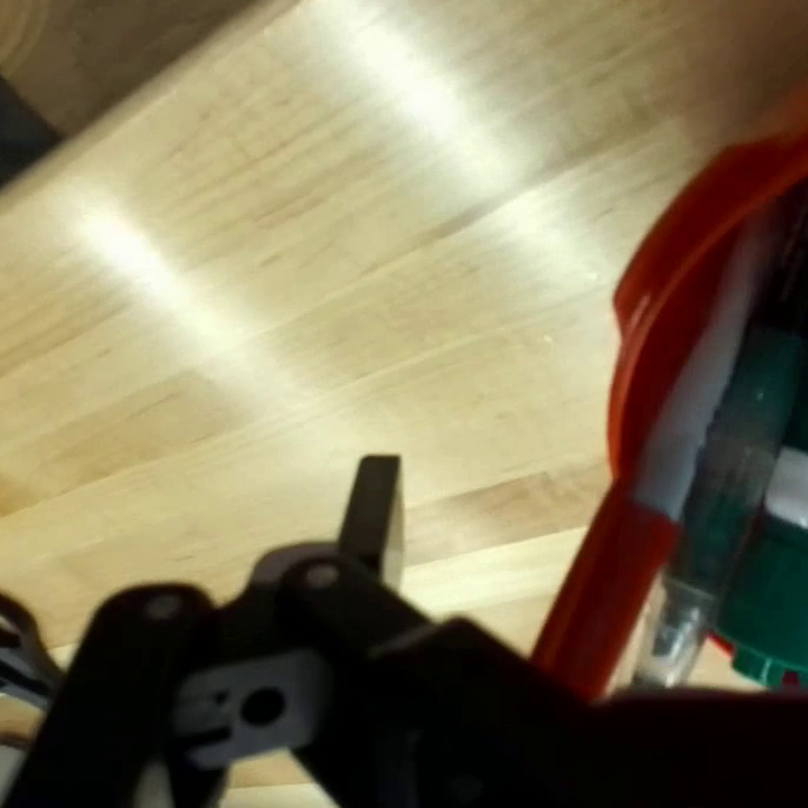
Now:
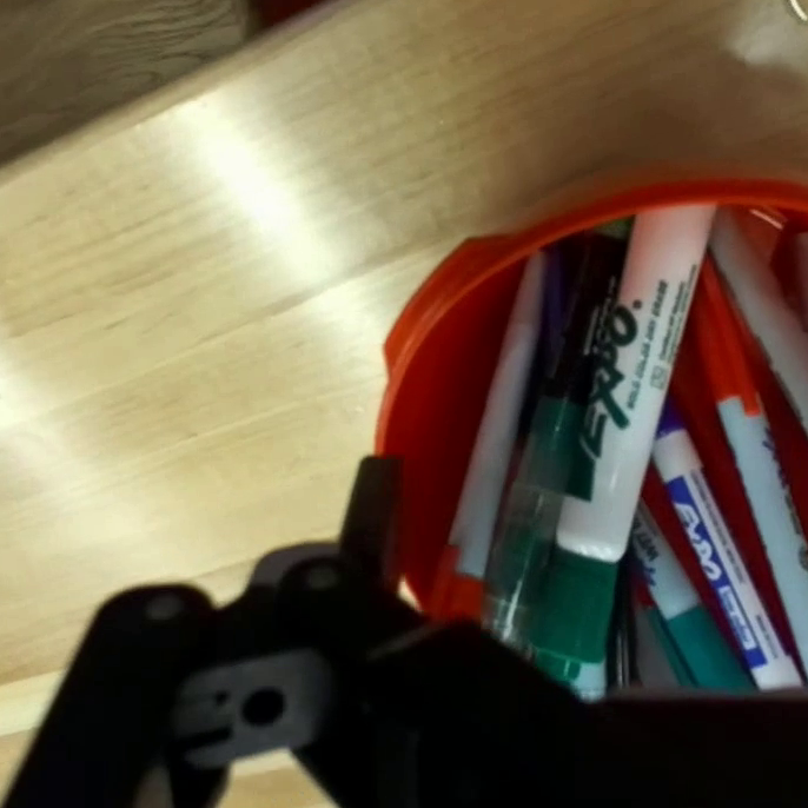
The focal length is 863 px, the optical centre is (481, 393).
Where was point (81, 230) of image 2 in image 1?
[224, 158]
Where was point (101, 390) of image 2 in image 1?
[265, 331]
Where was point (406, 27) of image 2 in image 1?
out of view
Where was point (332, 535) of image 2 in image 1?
[520, 474]
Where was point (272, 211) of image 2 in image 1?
[431, 115]
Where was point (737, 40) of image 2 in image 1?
out of view
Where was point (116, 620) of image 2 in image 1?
on the gripper
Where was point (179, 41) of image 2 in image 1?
out of view
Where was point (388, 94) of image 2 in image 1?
out of view
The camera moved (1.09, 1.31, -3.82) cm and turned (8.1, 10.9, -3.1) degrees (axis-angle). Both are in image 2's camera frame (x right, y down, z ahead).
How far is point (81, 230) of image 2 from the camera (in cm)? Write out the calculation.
Same point in image 1: (224, 158)
Lens distortion: small
With the camera's turn undone = (224, 158) rotated by (-8.1, -10.9, 3.1) degrees = (54, 254)
Disparity in x = 54 - 81 = -27 px
Pixels from centre = 54 - 481 = -427 px
Depth = (focal length · move right - pixels from centre · move ahead) / disparity = (863 · 1.09 - (-427) · (-3.82)) / (-27) = (940.67 - 1631.14) / (-27) = -690.47 / (-27) = 25.6 cm
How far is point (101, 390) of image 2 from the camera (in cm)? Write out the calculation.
Same point in image 1: (265, 331)
Lens distortion: small
With the camera's turn undone = (265, 331) rotated by (-8.1, -10.9, 3.1) degrees = (80, 436)
Disparity in y = 436 - 390 = 46 px
Pixels from centre = 436 - 393 = 43 px
Depth = (focal length · move down - pixels from centre · move ahead) / disparity = (863 · 1.31 - 43 · (-3.82)) / 46 = (1130.53 - (-164.26)) / 46 = 1294.79 / 46 = 28.1 cm
